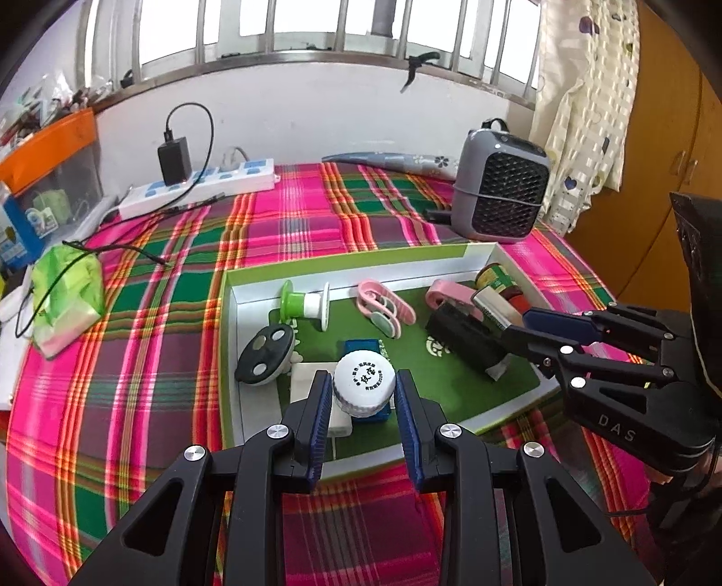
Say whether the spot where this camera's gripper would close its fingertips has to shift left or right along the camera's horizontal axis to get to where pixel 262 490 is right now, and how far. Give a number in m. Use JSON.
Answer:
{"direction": "left", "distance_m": 0.023}

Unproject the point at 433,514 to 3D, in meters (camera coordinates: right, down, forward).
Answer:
(0.040, 0.114, 0.118)

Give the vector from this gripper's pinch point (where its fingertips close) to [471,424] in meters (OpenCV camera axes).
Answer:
(0.070, 0.040, 0.024)

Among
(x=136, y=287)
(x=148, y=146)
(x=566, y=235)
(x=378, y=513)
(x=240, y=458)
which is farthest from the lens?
(x=566, y=235)

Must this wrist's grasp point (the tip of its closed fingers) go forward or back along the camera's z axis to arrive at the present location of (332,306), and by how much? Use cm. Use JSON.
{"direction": "forward", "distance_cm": 8.0}

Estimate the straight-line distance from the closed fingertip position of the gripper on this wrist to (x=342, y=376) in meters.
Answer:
0.02

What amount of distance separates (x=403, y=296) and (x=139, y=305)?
235 millimetres

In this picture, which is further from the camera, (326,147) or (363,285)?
(326,147)

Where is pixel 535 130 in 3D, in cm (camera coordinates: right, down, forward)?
(42.8, -43.0, 47.8)

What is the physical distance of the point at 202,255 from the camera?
241 millimetres

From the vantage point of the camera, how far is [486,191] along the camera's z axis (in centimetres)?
24.8

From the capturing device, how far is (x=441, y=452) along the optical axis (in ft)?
0.24

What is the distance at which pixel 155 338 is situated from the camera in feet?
0.57

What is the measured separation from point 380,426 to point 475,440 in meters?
0.09

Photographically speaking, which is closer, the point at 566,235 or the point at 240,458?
the point at 240,458

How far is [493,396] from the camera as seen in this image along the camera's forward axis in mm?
170

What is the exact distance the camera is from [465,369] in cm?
18.3

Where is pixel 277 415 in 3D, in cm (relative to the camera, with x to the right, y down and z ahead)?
(-4.8, 6.4, 14.9)

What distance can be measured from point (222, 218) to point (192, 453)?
0.29m

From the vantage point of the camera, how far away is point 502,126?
10.05 inches

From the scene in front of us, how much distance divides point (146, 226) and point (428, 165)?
0.44 meters

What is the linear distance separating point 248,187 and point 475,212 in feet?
0.96

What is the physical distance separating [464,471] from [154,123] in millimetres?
656

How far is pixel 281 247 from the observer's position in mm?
258

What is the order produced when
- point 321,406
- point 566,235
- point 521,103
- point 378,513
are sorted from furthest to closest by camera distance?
point 566,235 > point 521,103 > point 378,513 > point 321,406

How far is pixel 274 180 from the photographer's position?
0.35 meters
